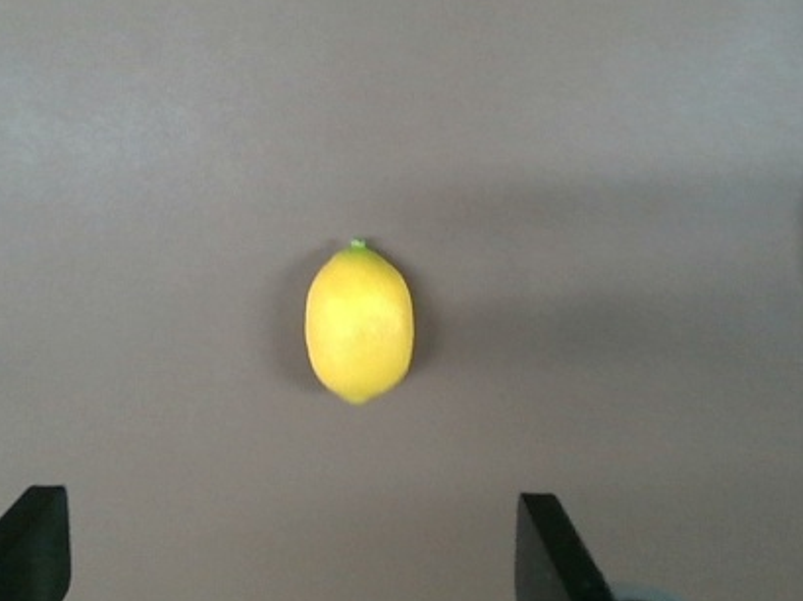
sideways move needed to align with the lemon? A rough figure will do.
2 centimetres right

